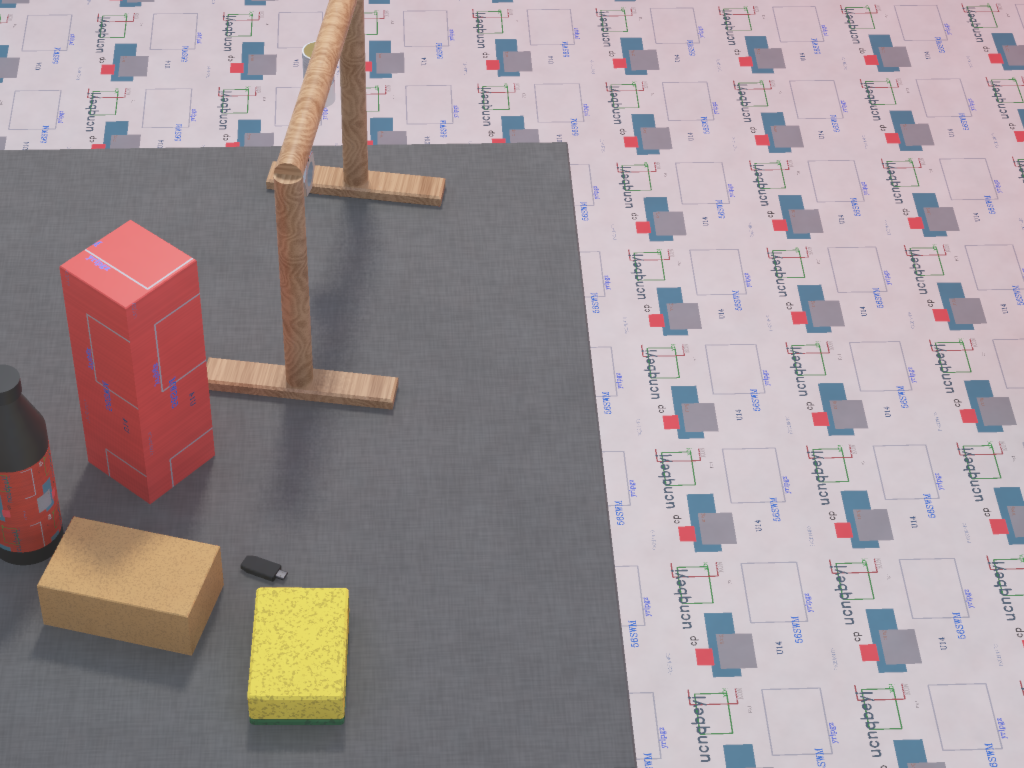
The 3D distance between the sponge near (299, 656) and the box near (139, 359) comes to 0.25 metres.
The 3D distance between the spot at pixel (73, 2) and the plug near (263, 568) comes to 2.30 metres.
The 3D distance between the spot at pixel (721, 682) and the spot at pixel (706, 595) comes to 0.14 metres.
